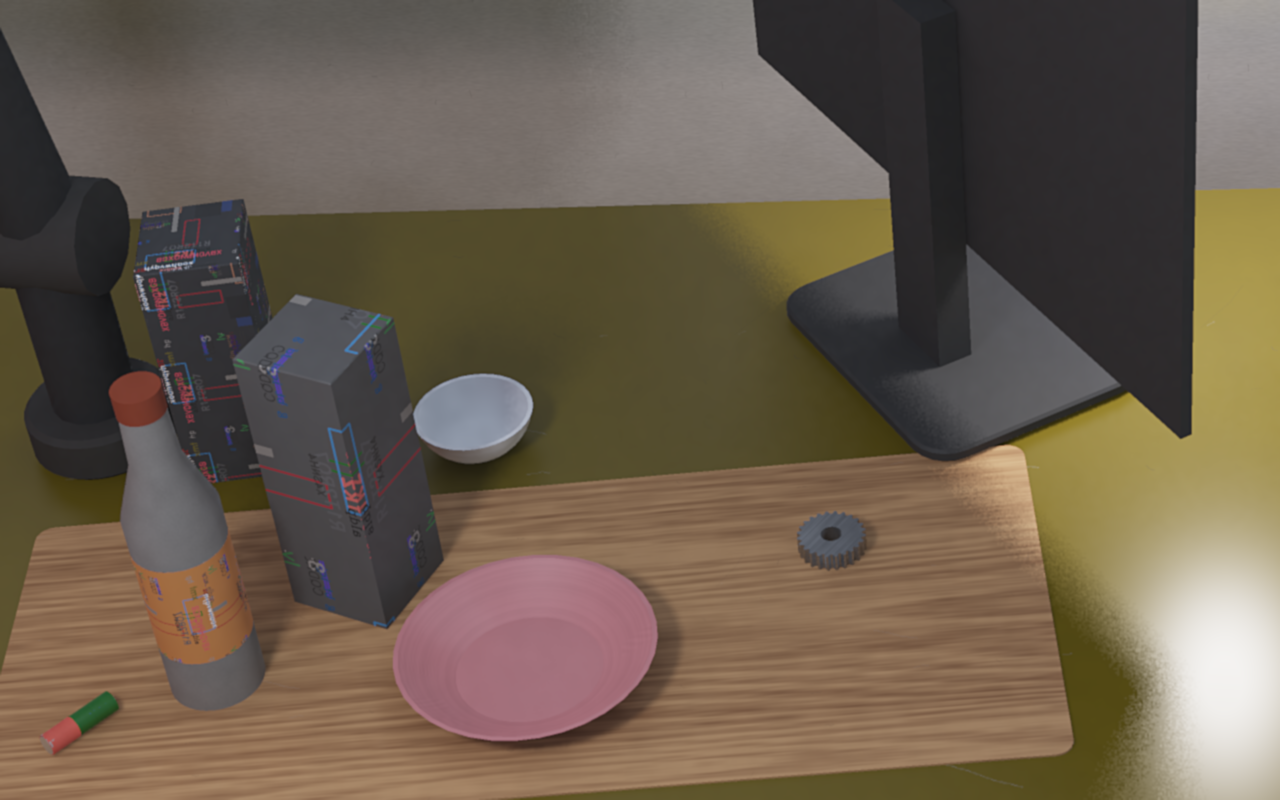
dist the spot at pixel (1123, 367) to the plate at pixel (525, 647) (m): 0.40
the spot at pixel (972, 257) depth beyond the box at pixel (340, 458) (m): 0.31
straight-line distance the spot at pixel (972, 257) to the spot at pixel (936, 149) (m): 0.21
est. distance the box at pixel (340, 458) to the bowl at pixel (473, 417) (m): 0.25
point-to-point distance the spot at pixel (367, 513)–the spot at pixel (939, 616) (m): 0.36
